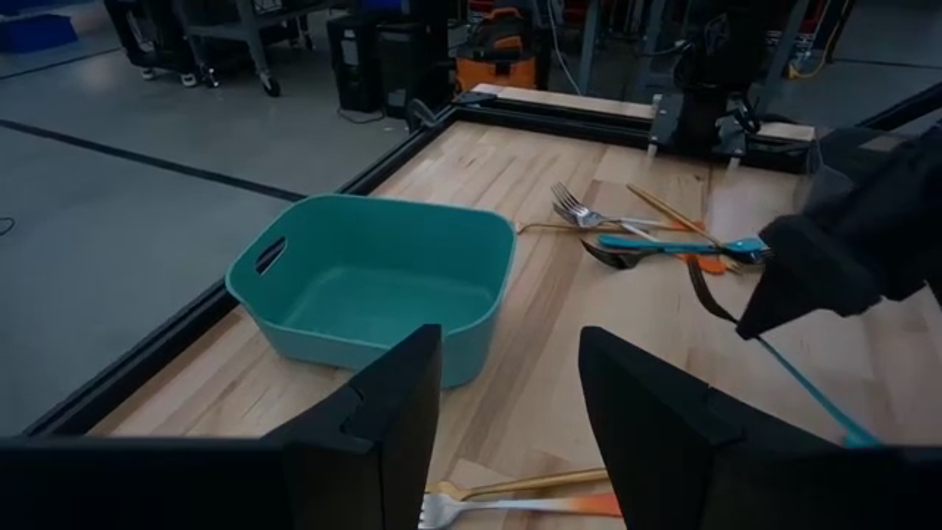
Question: For the next grasp on the gold utensil seen at 590,476, shift left or shift right?
Answer: Right

Question: How far is the gold utensil seen at 590,476 in front of your fingers, counting only the direction they point, in centimeters?
Answer: About 14 cm

Question: gripper cam: up or down to line up with the gold utensil seen at 590,476?
Answer: Down

